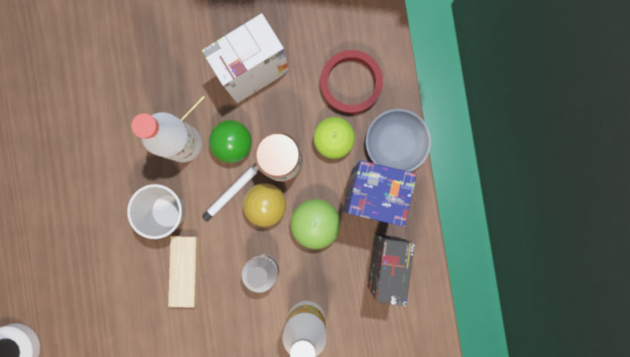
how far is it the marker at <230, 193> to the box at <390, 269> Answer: roughly 300mm
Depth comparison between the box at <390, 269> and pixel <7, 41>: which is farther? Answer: pixel <7, 41>
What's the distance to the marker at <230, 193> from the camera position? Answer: roughly 1012mm
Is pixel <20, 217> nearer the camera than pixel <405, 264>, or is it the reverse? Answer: pixel <405, 264>
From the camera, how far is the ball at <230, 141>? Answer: roughly 962mm
